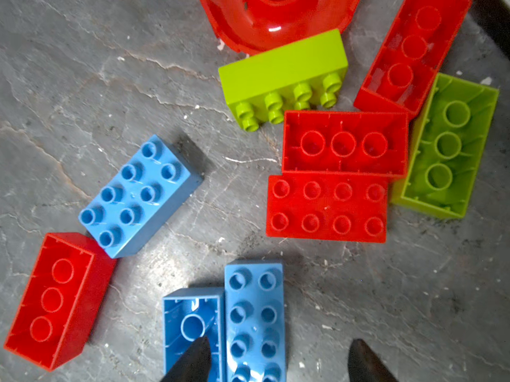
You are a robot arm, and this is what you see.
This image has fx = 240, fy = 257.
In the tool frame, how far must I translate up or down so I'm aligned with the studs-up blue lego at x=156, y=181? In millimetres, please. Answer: 42 mm up.
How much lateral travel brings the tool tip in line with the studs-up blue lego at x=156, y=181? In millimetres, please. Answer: 69 mm left.
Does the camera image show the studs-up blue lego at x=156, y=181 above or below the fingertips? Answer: Above.
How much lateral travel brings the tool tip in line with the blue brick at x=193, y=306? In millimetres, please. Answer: 47 mm left.
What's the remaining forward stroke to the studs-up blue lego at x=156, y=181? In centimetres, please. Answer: 6.7 cm.
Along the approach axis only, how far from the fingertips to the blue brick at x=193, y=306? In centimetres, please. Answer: 3.7 cm.
